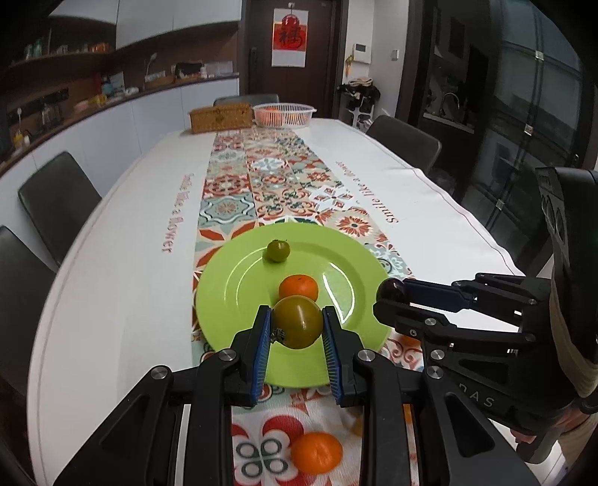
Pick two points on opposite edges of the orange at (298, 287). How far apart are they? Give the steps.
True span ≈ 4.0 cm
Edges: (279, 286), (317, 288)
Apparent span = √((317 - 279)² + (288 - 286)²) = 38 px
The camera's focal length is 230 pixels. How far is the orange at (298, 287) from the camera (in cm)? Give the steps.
Distance = focal length · true span / apparent span = 230 · 4.0 / 38 = 24.2 cm
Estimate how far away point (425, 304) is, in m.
0.149
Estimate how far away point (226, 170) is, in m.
0.506
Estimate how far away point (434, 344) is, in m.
0.095
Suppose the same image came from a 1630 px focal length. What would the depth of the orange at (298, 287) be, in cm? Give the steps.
Distance = focal length · true span / apparent span = 1630 · 4.0 / 38 = 171.6 cm
